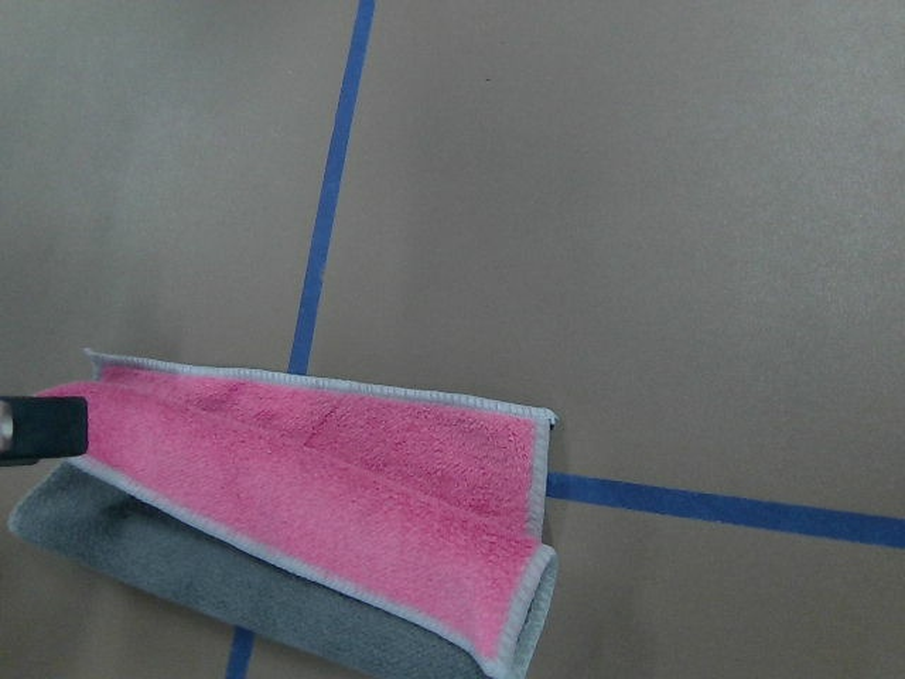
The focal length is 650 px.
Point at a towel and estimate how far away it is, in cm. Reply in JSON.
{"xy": [382, 502], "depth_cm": 25.2}
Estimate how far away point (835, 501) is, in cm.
23.1
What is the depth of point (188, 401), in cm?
31.5
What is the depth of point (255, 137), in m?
0.351
